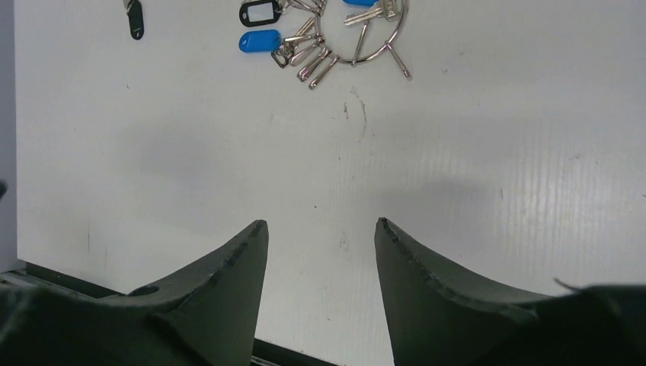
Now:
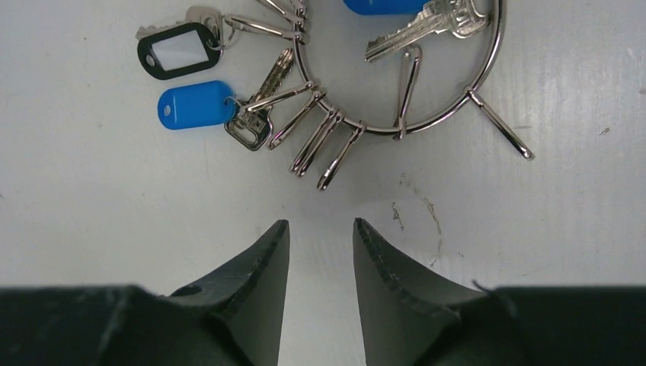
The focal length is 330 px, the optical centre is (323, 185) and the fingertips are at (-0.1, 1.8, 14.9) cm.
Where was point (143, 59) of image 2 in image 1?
[241, 14]
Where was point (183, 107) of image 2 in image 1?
[253, 40]
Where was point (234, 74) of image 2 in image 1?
[283, 28]
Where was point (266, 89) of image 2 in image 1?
[296, 35]
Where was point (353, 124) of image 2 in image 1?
[334, 56]
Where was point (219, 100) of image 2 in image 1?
[273, 38]
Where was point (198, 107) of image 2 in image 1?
[261, 41]
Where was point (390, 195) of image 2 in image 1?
[344, 97]
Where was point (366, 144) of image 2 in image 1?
[338, 69]
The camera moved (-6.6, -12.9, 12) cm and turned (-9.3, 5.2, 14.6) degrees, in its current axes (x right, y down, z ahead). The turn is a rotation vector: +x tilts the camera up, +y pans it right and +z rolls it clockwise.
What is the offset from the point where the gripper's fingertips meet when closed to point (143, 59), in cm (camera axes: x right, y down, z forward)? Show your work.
In image 1: (241, 14)
Lens distortion: small
Corrected for the turn = (241, 14) rotated by (9.3, -5.2, -14.6) degrees = (144, -33)
Shift in y = -33 − 59 = -92 px
Pixels from centre = -33 − 185 = -218 px
Depth = (focal length × move down − pixels from centre × move ahead) ÷ shift = (330 × (-12.9) − (-218) × 12) ÷ (-92) = (-4257 − (-2616)) ÷ (-92) = -1641 ÷ (-92) = 17.8 cm
Right of the camera = (x − centre x) × depth ÷ focal length = (143 − 323) × 17.8 ÷ 330 = -9.7 cm
Down from the camera = (y − centre y) × depth ÷ focal length = (59 − 185) × 17.8 ÷ 330 = -6.8 cm
Offset = (right, down, depth) − fingertips = (-9.7, -6.8, 17.8) − (-0.1, 1.8, 14.9) = (-9.6, -8.6, 2.9) cm
If I closed now, would that point be between the fingertips? no
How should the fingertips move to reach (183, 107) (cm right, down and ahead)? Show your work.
In image 1: (253, 40)
Lens distortion: small
Corrected for the turn = (253, 40) rotated by (9.3, -5.2, -14.6) degrees = (167, -5)
Shift in y = -5 − 107 = -112 px
Pixels from centre = -5 − 185 = -190 px
Depth = (focal length × move down − pixels from centre × move ahead) ÷ shift = (330 × (-12.9) − (-190) × 12) ÷ (-112) = (-4257 − (-2280)) ÷ (-112) = -1977 ÷ (-112) = 17.7 cm
Right of the camera = (x − centre x) × depth ÷ focal length = (183 − 323) × 17.7 ÷ 330 = -7.5 cm
Down from the camera = (y − centre y) × depth ÷ focal length = (107 − 185) × 17.7 ÷ 330 = -4.2 cm
Offset = (right, down, depth) − fingertips = (-7.5, -4.2, 17.7) − (-0.1, 1.8, 14.9) = (-7.4, -6.0, 2.8) cm
If I closed now, would that point be between the fingertips? no
